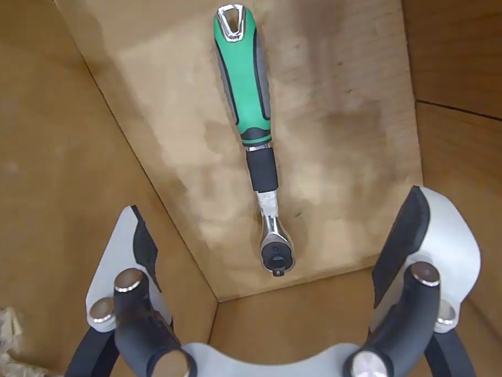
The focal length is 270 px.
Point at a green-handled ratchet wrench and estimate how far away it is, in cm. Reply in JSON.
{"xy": [250, 107], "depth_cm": 18.0}
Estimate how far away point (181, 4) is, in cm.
17.3
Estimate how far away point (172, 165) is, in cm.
22.3
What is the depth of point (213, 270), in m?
0.269
